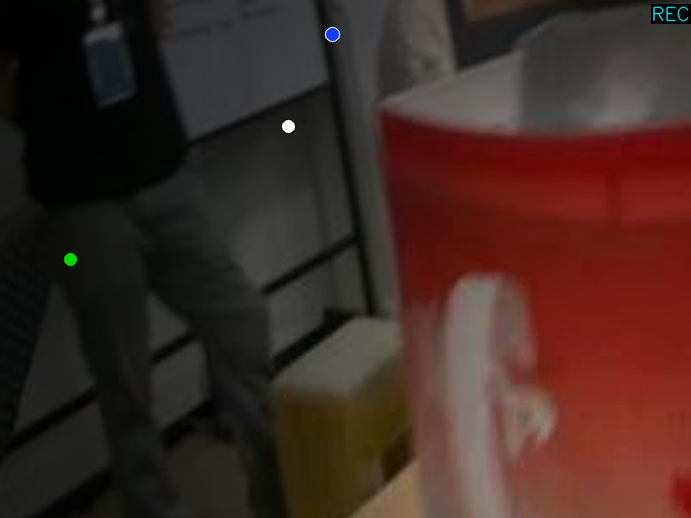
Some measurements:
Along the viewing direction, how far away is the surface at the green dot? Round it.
Approximately 1.8 m
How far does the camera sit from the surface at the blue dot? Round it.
Approximately 3.0 m
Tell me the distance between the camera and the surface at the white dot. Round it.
Approximately 3.0 m
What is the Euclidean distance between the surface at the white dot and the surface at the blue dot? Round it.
Approximately 0.3 m
